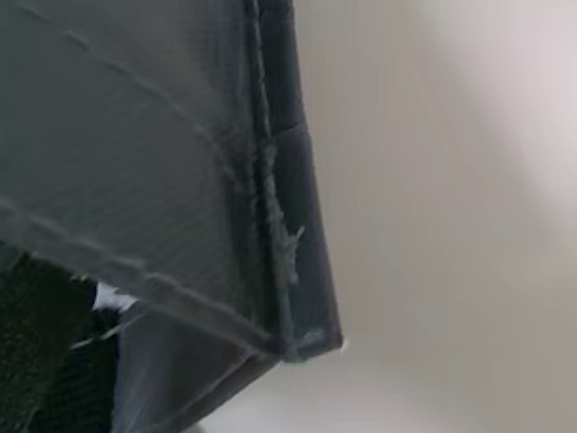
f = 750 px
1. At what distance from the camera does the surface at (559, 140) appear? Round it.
about 17 centimetres
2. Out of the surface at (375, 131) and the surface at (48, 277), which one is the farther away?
the surface at (375, 131)
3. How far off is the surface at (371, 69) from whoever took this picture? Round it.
about 19 centimetres
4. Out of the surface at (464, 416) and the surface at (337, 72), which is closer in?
the surface at (464, 416)
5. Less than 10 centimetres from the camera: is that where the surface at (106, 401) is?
nope
